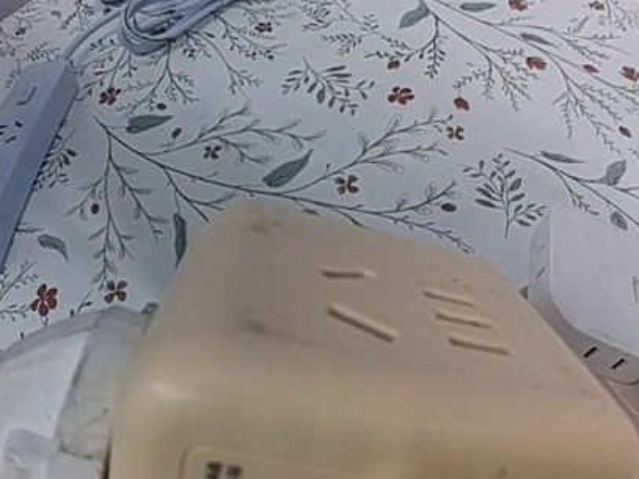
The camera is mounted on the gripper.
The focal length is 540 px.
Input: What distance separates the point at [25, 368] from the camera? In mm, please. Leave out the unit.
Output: 62
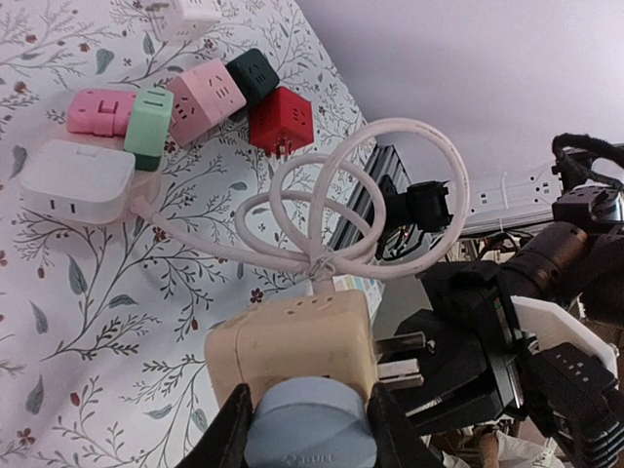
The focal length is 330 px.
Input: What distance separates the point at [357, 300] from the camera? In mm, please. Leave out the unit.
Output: 109
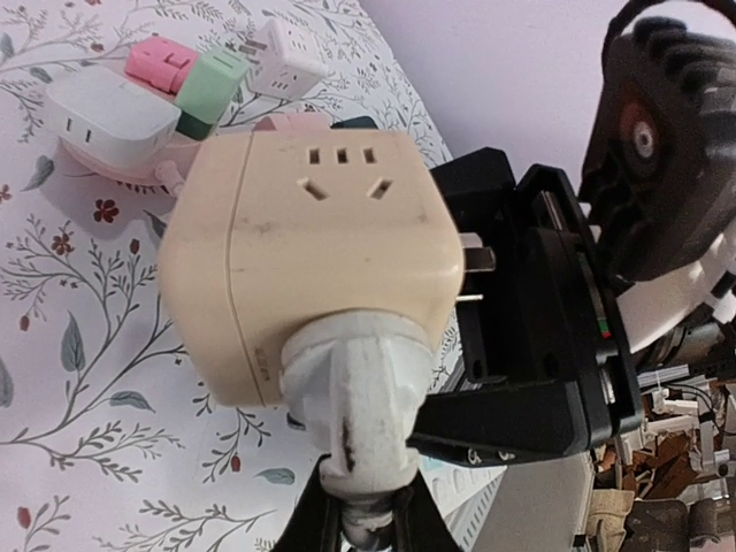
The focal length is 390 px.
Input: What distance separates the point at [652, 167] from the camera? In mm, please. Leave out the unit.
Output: 59
